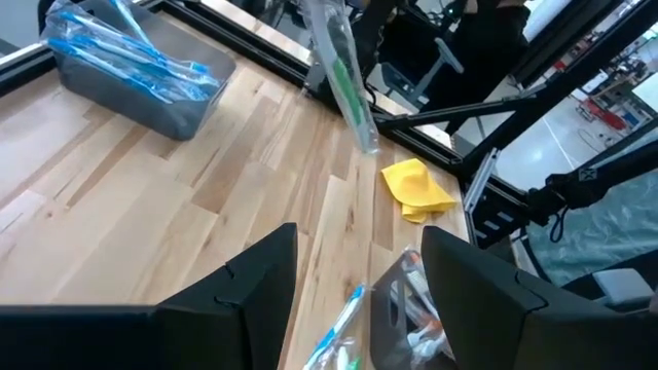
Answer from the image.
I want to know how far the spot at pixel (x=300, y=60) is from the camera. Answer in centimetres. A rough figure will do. 78 cm
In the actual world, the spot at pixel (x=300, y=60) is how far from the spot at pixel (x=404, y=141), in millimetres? 308 mm
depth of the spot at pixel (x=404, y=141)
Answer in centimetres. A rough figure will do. 76 cm
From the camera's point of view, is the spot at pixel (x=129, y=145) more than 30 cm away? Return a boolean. True
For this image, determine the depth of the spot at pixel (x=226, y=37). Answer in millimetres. 661 mm
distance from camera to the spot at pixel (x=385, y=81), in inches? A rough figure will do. 91 in
